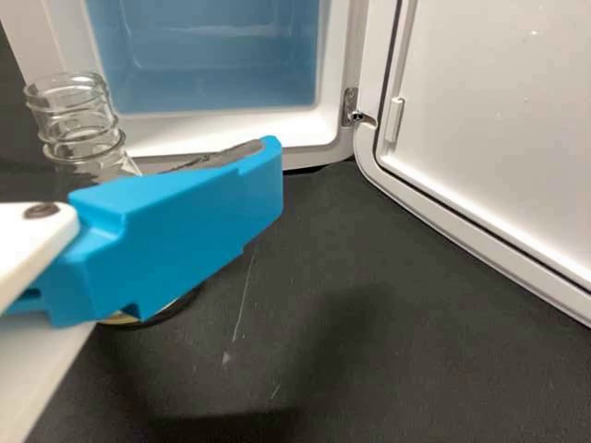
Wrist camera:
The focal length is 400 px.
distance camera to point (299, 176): 14.7 inches
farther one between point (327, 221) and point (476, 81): point (327, 221)
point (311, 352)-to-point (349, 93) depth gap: 4.3 inches
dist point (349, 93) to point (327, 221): 4.4 inches
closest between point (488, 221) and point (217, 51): point (488, 221)
